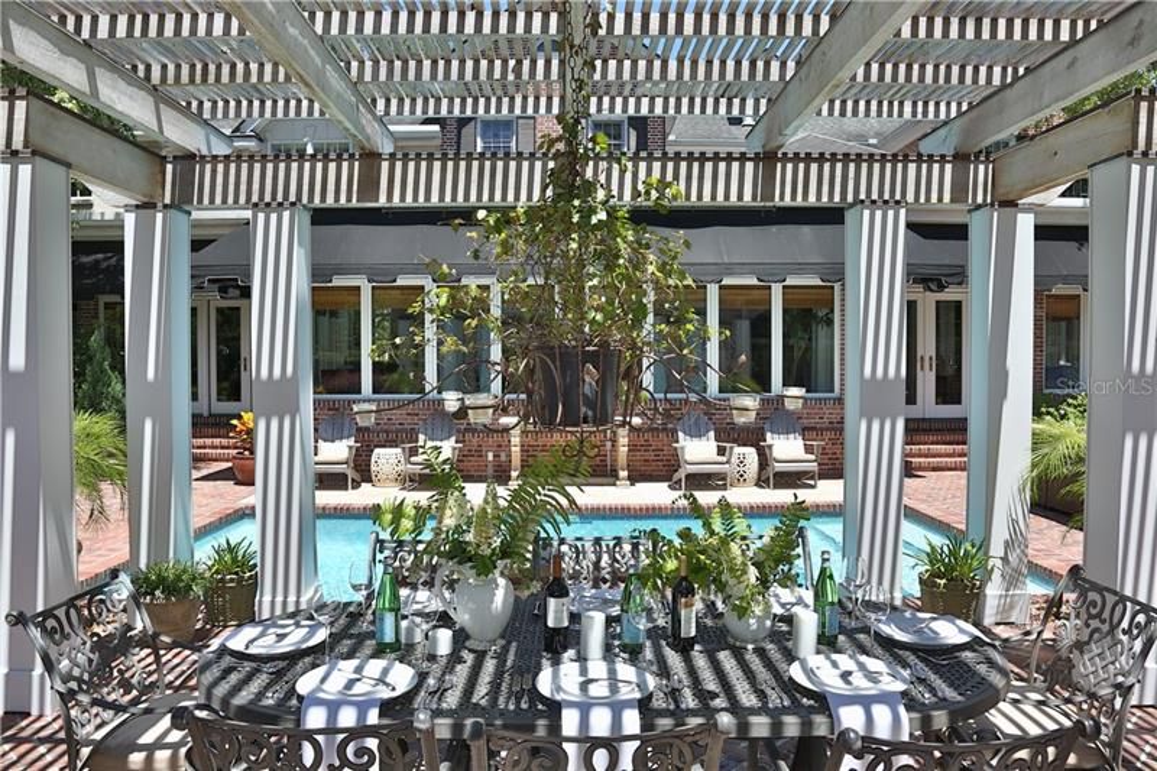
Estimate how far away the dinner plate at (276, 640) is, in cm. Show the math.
Endpoints: (222, 643), (329, 632)
Actual size: about 40.7 cm
Apparent size = sqrt((329 - 222)^2 + (643 - 632)^2) = 108 px
Focal length: about 920 px
Distance = focal length * actual size / apparent size = 920 * 40.7 / 108 = 346.7 cm
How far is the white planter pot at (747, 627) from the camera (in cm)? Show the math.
Endpoints: (722, 622), (772, 622)
Actual size: about 18.8 cm
Apparent size = 772 - 722 = 50 px
Distance = focal length * actual size / apparent size = 920 * 18.8 / 50 = 345.9 cm
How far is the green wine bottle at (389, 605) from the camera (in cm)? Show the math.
Endpoints: (387, 560), (387, 651)
Actual size: about 34.3 cm
Apparent size = 651 - 560 = 91 px
Distance = focal length * actual size / apparent size = 920 * 34.3 / 91 = 346.8 cm
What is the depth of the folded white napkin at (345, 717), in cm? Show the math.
Endpoints: (300, 721), (379, 721)
Actual size: about 24.3 cm
Apparent size = 379 - 300 = 79 px
Distance = focal length * actual size / apparent size = 920 * 24.3 / 79 = 283.0 cm
